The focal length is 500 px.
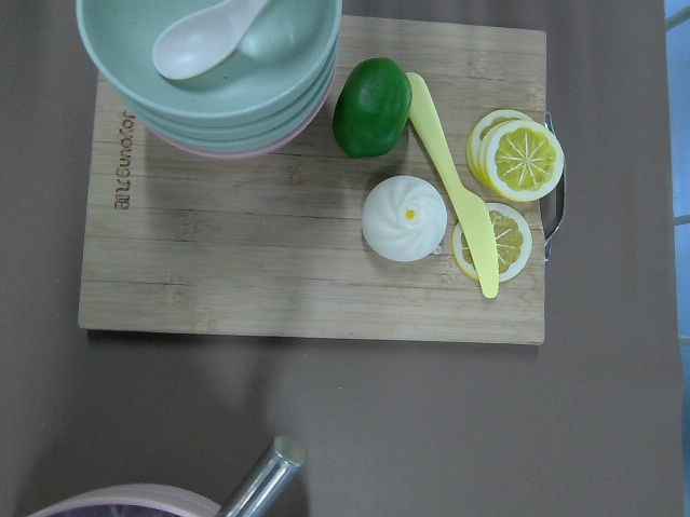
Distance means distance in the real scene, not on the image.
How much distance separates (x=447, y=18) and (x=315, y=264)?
0.720ft

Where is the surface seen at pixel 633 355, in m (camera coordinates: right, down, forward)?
(0.220, 0.074, 0.380)

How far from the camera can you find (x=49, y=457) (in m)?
0.35

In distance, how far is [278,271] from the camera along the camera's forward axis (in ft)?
1.16

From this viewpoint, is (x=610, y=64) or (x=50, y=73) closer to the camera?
(x=50, y=73)

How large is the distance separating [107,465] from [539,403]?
1.039 ft

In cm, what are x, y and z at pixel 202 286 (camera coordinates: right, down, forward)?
(-10.0, 2.0, 34.9)

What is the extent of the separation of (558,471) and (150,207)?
0.35 meters

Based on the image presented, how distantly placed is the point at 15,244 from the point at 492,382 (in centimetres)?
36.3

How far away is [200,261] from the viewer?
0.35 m

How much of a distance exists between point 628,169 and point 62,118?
432 mm

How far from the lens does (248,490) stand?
24.0 cm

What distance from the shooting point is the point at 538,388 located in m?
0.37

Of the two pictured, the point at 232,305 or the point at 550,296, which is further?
the point at 550,296

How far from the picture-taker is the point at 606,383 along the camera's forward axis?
1.238 ft

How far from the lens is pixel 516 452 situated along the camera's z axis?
0.37m

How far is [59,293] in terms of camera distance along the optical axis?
0.36 meters

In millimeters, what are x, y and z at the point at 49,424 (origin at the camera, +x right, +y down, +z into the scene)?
(-210, 118, 353)

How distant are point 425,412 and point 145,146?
279 mm

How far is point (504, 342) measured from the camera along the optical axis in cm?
36.1
